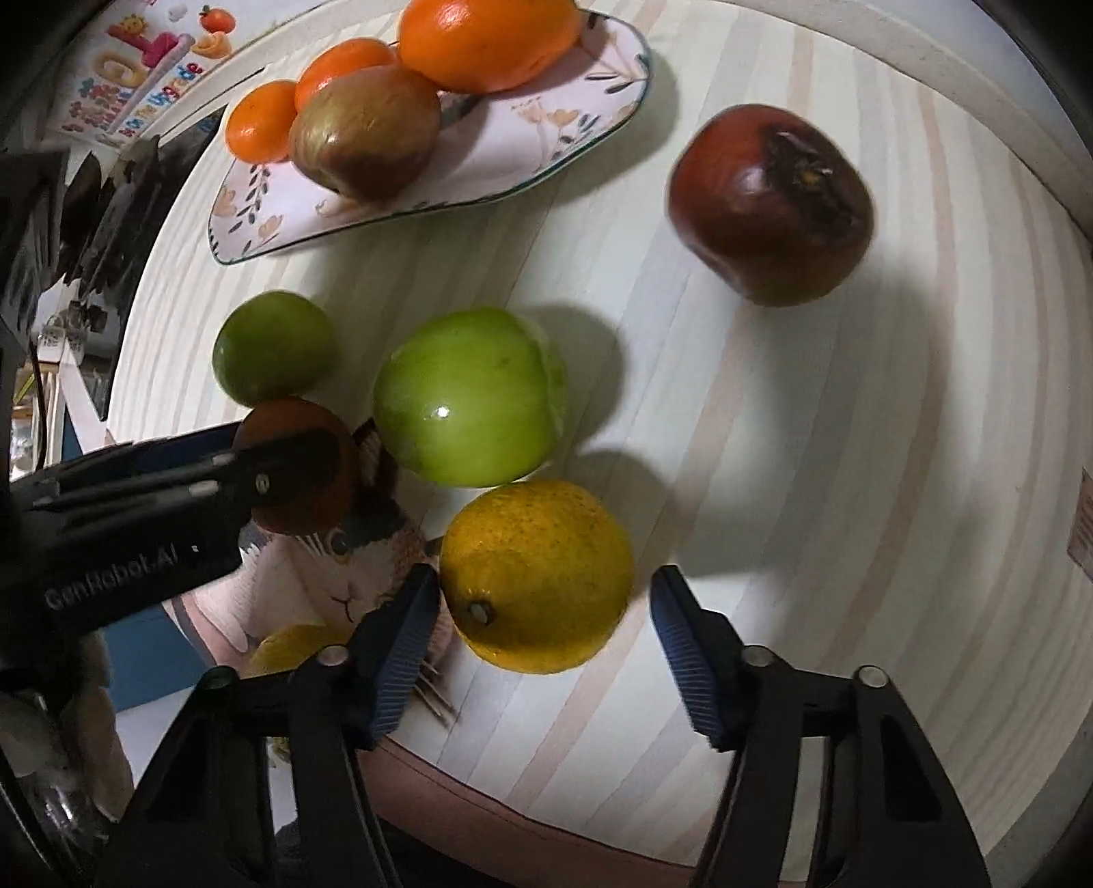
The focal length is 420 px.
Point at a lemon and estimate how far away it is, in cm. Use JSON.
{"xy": [537, 565], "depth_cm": 9.7}
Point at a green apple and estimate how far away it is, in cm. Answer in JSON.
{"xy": [472, 399], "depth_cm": 10.3}
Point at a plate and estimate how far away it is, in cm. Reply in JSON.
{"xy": [499, 143], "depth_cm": 14.9}
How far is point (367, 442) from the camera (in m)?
0.172
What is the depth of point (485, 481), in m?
0.116
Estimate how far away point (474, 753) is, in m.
0.160
